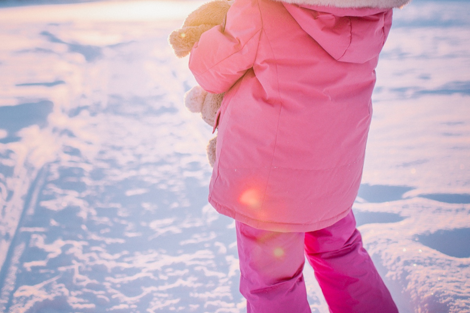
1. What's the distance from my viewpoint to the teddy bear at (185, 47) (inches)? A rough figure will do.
approximately 34 in
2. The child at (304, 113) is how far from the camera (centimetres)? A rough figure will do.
approximately 73 cm
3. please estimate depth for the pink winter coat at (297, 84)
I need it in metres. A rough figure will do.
approximately 0.72 m
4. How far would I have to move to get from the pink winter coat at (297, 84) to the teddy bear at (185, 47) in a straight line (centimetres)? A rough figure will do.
approximately 25 cm
